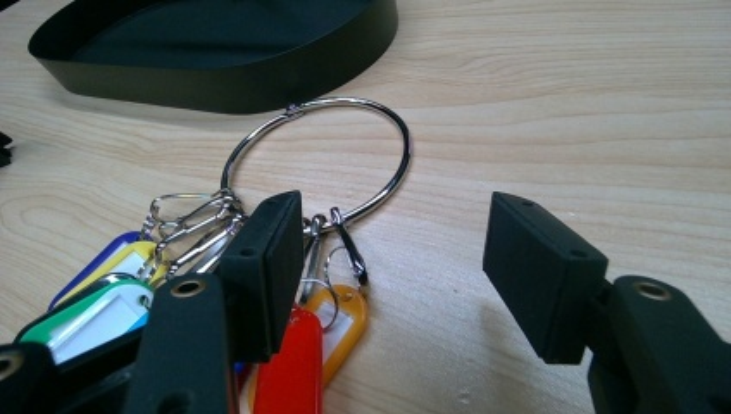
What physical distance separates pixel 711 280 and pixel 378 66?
17.4 centimetres

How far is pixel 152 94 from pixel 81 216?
3.39 inches

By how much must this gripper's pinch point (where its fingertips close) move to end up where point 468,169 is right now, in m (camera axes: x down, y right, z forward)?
(-0.022, 0.033, 0.041)

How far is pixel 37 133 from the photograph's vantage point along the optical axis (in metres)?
0.252

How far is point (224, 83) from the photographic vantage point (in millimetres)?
195

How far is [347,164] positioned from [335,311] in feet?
0.235

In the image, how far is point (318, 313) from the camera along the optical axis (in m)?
0.122

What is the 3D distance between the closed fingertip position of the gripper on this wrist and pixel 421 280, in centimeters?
2.6

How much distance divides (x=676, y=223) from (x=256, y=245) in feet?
0.435

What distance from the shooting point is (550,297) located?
69mm

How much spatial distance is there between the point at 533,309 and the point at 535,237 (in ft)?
0.049

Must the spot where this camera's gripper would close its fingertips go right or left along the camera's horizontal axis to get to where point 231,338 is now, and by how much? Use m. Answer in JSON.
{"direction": "left", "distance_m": 0.031}

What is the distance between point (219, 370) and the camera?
0.049 meters

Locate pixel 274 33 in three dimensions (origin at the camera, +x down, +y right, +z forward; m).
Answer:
(-0.122, -0.064, 0.264)

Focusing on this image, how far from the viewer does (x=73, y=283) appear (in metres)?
0.150

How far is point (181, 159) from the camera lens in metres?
0.199

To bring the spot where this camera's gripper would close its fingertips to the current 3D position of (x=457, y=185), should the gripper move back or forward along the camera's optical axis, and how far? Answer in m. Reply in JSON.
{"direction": "forward", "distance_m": 0.037}

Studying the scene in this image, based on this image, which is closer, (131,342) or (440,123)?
(131,342)

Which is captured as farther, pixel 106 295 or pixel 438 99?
pixel 438 99

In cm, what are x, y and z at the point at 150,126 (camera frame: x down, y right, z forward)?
(-4.8, -13.0, 22.6)

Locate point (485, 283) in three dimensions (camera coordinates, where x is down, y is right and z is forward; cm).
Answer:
(2.5, 3.9, 12.3)

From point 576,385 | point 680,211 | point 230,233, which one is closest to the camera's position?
point 576,385

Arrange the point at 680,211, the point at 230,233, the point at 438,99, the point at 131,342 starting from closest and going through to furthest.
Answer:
1. the point at 131,342
2. the point at 680,211
3. the point at 230,233
4. the point at 438,99

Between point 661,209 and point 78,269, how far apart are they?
0.232 m

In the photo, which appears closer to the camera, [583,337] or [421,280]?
[583,337]

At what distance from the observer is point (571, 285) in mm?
66

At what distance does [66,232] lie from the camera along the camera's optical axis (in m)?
0.182
